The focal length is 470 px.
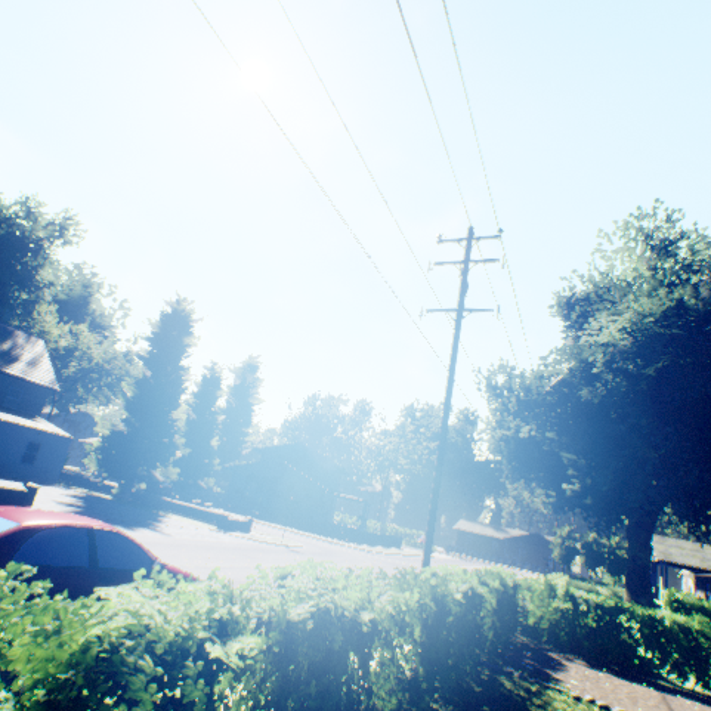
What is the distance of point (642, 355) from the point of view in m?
28.8

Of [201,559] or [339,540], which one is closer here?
[201,559]

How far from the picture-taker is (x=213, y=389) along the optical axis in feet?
181

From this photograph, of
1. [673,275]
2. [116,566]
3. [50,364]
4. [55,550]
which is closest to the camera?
[55,550]

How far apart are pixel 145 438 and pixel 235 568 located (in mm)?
20815

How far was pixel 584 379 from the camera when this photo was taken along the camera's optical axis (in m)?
27.9

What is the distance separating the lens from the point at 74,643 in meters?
1.97

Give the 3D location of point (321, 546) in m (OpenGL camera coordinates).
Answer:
(-2.49, -13.23, -32.79)

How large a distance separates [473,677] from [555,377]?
22.4 metres

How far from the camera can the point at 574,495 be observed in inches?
1190

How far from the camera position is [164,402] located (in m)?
34.6

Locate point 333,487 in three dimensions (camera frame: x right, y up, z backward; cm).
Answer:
(-330, -1801, -6469)

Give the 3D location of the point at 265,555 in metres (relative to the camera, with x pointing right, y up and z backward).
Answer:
(-4.09, -8.88, -20.84)

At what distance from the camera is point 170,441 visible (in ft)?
112

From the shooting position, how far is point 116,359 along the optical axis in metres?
50.9

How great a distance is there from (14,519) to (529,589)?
49.3 feet

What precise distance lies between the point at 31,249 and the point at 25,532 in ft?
165

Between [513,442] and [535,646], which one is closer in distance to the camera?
[535,646]

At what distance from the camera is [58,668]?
6.19 feet

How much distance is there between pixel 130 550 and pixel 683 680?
15.3 meters

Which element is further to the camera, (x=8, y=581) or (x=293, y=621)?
(x=293, y=621)

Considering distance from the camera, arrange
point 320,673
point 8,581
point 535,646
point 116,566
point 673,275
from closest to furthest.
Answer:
1. point 8,581
2. point 320,673
3. point 116,566
4. point 535,646
5. point 673,275

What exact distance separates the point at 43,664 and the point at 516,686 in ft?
33.8
